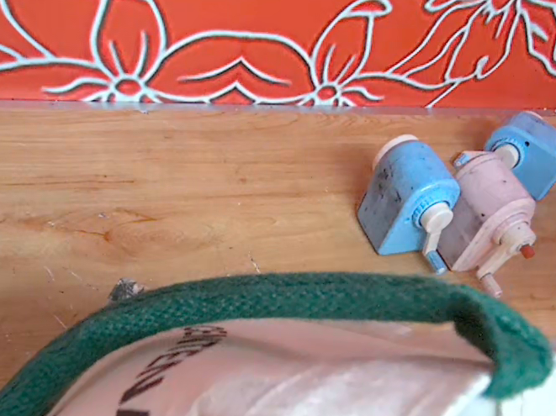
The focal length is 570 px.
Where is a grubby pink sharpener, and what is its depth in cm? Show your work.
Location: (486, 233)
Endpoints: (454, 215), (534, 233)
Span in pixels = √((534 − 454)² + (233 − 215)²) = 82 px
Physical span ≈ 6.6 cm
Distance from the camera = focal length × physical span / span in pixels = 570 × 6.6 / 82 = 45.9 cm
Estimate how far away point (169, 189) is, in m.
0.499
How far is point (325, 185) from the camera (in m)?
0.559
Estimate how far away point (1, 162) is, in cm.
46.8
